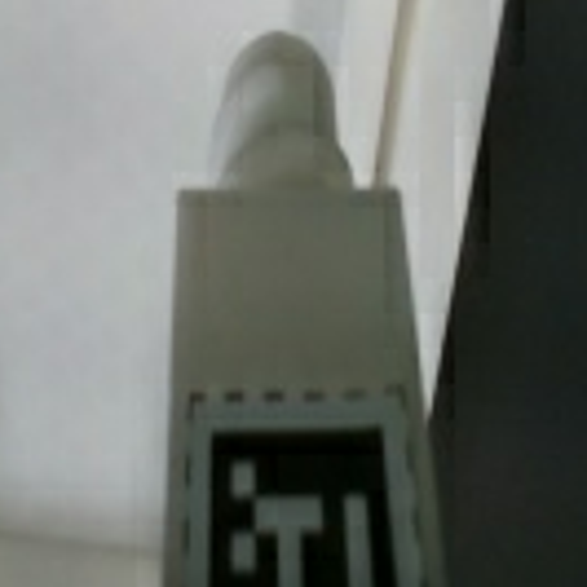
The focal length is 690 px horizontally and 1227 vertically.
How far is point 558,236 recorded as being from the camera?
22.8 centimetres

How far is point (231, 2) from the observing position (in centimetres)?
19.6

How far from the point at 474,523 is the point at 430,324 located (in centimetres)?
6.9

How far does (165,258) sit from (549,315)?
0.411ft

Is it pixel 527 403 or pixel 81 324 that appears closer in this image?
pixel 81 324

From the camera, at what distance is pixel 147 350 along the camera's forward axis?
0.706ft

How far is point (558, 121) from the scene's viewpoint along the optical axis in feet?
0.718

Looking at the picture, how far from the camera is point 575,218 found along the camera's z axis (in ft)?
0.746

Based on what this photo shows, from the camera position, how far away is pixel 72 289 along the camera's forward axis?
0.207 meters

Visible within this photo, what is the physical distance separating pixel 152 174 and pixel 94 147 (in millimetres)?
17

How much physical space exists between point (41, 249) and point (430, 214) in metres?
0.112

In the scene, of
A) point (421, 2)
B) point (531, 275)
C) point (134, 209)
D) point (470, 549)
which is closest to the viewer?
point (421, 2)

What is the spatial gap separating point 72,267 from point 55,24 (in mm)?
41

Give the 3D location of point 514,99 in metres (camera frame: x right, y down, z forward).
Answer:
(0.066, -0.033, 0.215)

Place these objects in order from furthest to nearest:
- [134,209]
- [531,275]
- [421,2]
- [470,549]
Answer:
[470,549] > [531,275] > [134,209] > [421,2]

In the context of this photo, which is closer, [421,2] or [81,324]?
[421,2]

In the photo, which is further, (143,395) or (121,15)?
(143,395)

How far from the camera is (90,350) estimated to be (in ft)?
0.697

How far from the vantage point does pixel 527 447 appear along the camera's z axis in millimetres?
245

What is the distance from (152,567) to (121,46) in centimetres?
9.7

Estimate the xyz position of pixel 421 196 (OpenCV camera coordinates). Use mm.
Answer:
(35, -15, 192)

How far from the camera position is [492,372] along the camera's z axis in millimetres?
237

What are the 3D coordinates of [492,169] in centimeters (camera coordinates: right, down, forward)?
(6.1, -2.1, 21.9)
